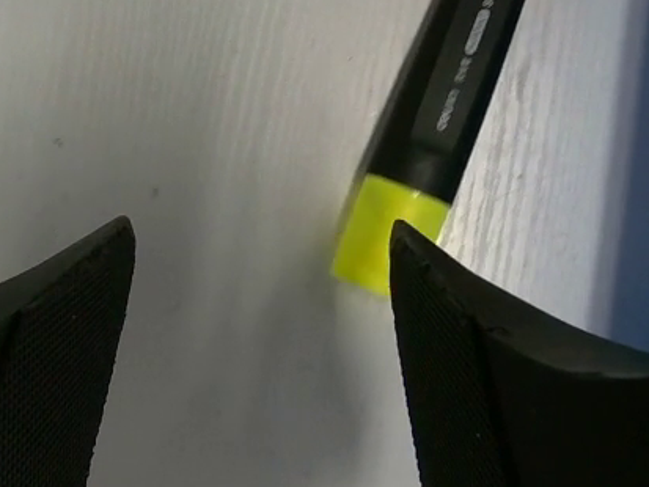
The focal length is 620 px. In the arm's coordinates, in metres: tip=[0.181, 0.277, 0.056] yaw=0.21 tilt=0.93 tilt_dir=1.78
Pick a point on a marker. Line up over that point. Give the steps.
Marker: pixel (412, 181)
Going straight down, the gripper lands at: (264, 224)
Offset right in the image ≈ 0.044 m
Offset up in the image ≈ 0.014 m
Image right, in the arm's axes = (cos(yaw), sin(yaw)) = (cos(0.21), sin(0.21)) = (0.978, 0.208)
Image up, in the arm's axes = (-sin(yaw), cos(yaw)) = (-0.208, 0.978)
Move = offset right × image right + offset up × image up = 0.044 × (0.978, 0.208) + 0.014 × (-0.208, 0.978) = (0.040, 0.023) m
Target = tip + move = (0.181, 0.277) + (0.040, 0.023) = (0.221, 0.300) m
Length of the move = √(0.040² + 0.023²) = 0.046 m
Lined up before the move (within 0.02 m)? 0.046 ≥ 0.02, so no
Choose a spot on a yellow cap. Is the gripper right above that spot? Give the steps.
Yellow cap: pixel (384, 203)
Going straight down, the gripper lands at: (264, 224)
Offset right in the image ≈ 0.035 m
Offset up in the image ≈ 0.008 m
Image right, in the arm's axes = (cos(yaw), sin(yaw)) = (cos(0.21), sin(0.21)) = (0.978, 0.208)
Image up, in the arm's axes = (-sin(yaw), cos(yaw)) = (-0.208, 0.978)
Move = offset right × image right + offset up × image up = 0.035 × (0.978, 0.208) + 0.008 × (-0.208, 0.978) = (0.033, 0.015) m
Target = tip + move = (0.181, 0.277) + (0.033, 0.015) = (0.214, 0.292) m
Length of the move = √(0.033² + 0.015²) = 0.036 m
Lined up (within 0.02 m)? 0.036 ≥ 0.02, so no
